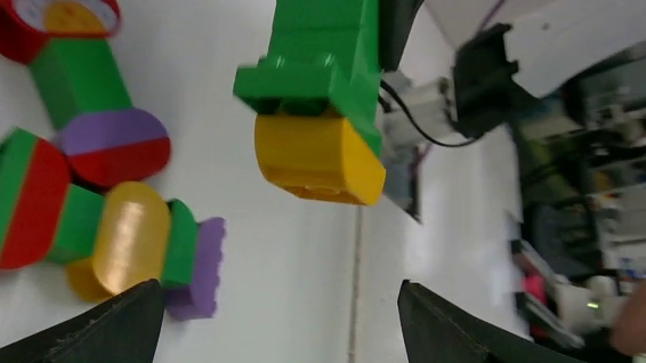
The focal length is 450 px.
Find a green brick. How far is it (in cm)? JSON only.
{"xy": [74, 72], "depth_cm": 22.4}
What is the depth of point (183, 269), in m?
0.253
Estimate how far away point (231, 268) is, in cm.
32.0
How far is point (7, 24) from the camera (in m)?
0.212
